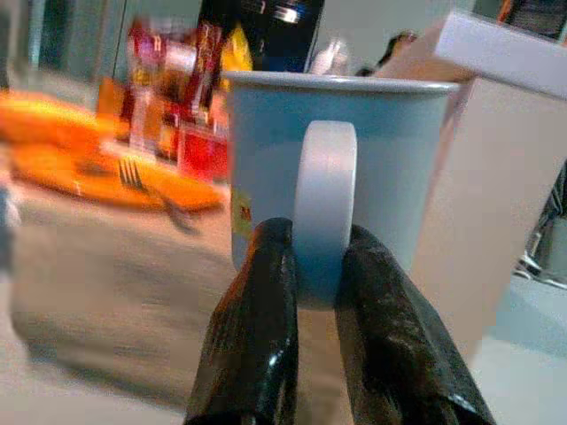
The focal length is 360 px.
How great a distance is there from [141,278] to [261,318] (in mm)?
308

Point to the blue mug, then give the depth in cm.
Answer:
(337, 168), 8.3 cm

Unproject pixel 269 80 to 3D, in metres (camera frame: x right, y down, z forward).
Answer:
(-0.005, -0.037, 0.102)

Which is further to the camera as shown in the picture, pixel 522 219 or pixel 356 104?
pixel 522 219

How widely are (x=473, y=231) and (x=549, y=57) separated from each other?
155 mm

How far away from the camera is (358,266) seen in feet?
0.245

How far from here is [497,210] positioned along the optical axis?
1.053ft

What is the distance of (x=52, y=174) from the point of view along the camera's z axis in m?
0.370

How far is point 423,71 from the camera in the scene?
1.106 feet

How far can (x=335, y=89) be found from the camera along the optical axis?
0.097m

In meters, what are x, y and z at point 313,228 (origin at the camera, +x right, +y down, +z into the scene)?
(0.006, 0.004, 0.081)

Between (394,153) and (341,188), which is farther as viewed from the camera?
(394,153)

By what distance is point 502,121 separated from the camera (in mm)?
307

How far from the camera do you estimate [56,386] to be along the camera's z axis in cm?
39.3

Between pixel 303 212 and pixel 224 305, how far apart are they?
26 millimetres

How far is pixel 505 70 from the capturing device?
0.297 meters

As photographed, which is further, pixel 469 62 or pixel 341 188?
pixel 469 62

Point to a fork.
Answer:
[131,175]

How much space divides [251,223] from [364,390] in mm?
75
